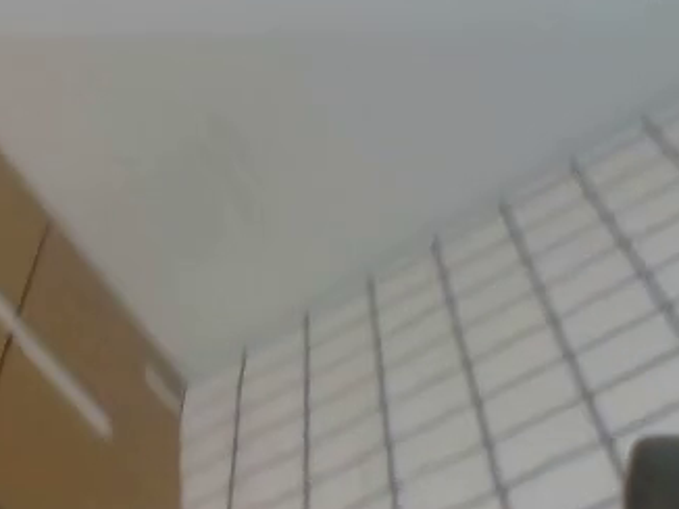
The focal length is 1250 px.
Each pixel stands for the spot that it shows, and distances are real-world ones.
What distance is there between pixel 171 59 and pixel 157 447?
0.217 metres

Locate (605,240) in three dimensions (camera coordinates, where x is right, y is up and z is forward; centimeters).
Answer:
(13.2, 0.7, 64.7)

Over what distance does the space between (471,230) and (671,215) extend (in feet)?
0.469

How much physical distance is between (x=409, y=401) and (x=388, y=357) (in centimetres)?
5.4

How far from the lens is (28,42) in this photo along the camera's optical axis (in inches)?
27.29

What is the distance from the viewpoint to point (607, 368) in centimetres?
54.9

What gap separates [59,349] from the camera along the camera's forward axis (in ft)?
2.011

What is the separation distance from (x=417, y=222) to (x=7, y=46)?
0.259 meters

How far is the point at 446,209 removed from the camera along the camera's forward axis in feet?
2.483

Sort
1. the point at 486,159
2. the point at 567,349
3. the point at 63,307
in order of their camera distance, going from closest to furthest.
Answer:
the point at 567,349, the point at 63,307, the point at 486,159

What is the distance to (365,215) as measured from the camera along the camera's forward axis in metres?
0.754

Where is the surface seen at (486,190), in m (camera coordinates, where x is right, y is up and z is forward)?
(0.086, 0.037, 0.754)

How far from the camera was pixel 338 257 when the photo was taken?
764 millimetres

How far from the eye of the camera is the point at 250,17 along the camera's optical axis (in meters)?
0.699

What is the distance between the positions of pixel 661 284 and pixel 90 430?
271 millimetres

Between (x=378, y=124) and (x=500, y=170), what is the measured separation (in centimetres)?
7.9

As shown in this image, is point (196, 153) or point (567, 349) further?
point (196, 153)

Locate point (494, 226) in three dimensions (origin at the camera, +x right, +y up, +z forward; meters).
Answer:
(0.089, 0.016, 0.736)

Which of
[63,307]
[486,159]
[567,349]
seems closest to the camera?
[567,349]

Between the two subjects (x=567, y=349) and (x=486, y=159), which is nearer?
(x=567, y=349)

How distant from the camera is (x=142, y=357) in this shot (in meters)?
0.744

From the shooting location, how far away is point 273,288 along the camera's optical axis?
0.769 metres
